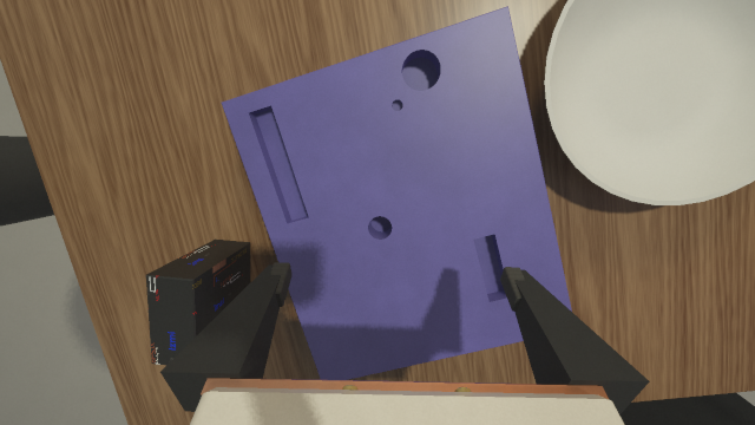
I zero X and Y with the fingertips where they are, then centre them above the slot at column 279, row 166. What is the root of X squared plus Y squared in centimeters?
9 centimetres
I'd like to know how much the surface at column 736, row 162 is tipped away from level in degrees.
48 deg
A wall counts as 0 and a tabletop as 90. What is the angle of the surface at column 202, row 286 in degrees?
0 deg
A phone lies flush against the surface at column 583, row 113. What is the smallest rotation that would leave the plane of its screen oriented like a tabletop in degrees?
26 deg
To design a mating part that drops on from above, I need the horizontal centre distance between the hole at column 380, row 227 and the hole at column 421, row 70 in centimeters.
10 centimetres
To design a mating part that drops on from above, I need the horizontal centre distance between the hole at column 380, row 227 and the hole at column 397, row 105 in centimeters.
8 centimetres
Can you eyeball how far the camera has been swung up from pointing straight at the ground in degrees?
12 deg
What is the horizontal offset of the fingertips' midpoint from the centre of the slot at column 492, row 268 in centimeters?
7 centimetres
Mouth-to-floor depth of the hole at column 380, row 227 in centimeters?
2 centimetres
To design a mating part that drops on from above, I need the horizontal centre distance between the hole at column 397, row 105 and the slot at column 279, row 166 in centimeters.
9 centimetres
